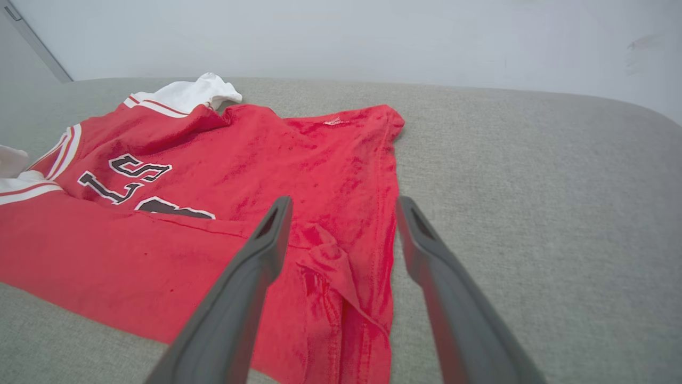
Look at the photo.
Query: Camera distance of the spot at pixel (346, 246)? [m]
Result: 0.183 metres
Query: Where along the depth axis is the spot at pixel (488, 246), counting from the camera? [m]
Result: 0.183 metres
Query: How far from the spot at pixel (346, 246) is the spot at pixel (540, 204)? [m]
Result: 0.160 metres
